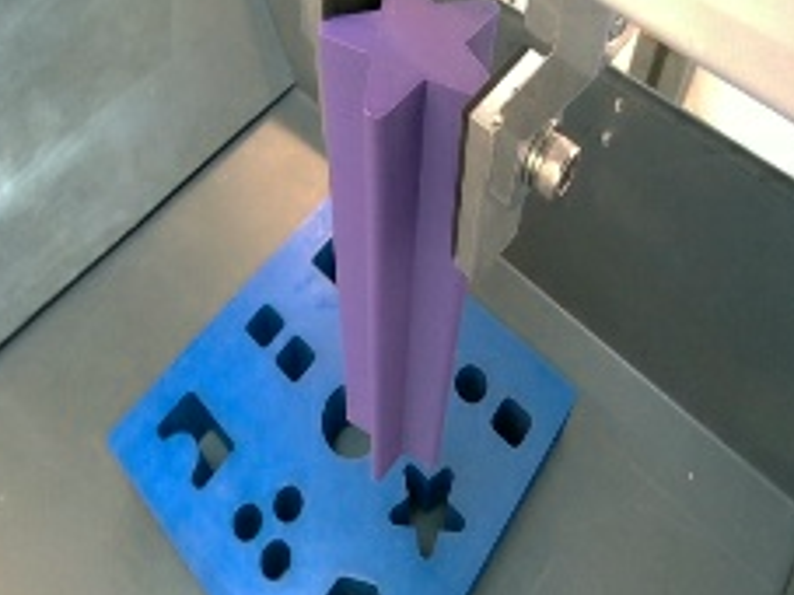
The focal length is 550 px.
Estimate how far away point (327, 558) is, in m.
0.32
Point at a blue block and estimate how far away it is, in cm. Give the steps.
Position in the image: (232, 449)
Edges: (195, 339), (470, 588)
Apparent span = sqrt((470 - 195)**2 + (588 - 339)**2) = 371 px
Actual span ~ 22.4 cm
Depth = focal length * actual span / apparent span = 550 * 22.4 / 371 = 33.2 cm
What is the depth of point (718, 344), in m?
0.37
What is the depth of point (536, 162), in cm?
10.7
